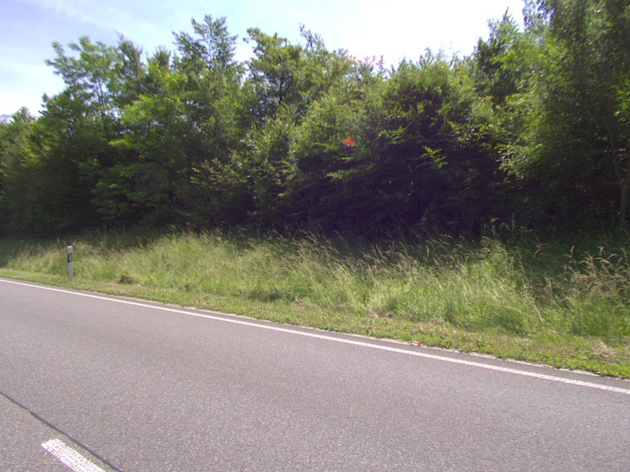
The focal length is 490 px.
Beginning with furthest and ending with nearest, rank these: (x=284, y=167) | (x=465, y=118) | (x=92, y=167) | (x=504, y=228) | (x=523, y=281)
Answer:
(x=92, y=167) → (x=284, y=167) → (x=465, y=118) → (x=504, y=228) → (x=523, y=281)

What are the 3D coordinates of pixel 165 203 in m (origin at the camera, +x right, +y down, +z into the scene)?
(-8.89, -1.88, 29.20)

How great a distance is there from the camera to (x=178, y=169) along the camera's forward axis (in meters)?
29.2

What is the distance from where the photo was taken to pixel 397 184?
14589 millimetres

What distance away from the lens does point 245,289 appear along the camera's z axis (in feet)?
38.8

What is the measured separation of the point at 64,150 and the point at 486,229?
25.6 meters

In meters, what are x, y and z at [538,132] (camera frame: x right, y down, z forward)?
(6.20, -2.79, 13.27)

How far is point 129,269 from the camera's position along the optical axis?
17.8 m

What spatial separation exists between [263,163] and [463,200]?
10.2 meters

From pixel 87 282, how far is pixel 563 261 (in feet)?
45.6

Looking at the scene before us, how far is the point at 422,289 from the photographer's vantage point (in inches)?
364

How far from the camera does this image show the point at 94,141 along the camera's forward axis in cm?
2810

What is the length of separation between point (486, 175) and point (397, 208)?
2.57m

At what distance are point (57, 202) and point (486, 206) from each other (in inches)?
1144

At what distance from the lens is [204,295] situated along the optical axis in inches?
472

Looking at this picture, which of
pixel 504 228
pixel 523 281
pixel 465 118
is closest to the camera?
pixel 523 281

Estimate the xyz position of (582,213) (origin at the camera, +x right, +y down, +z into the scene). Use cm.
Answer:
(643, -52, 1156)

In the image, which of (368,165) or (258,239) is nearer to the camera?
(368,165)

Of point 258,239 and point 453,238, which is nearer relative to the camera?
point 453,238

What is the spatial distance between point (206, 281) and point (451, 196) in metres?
7.38

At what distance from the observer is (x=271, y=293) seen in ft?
35.8

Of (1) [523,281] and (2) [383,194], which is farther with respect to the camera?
(2) [383,194]

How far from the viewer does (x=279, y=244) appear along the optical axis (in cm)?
1668
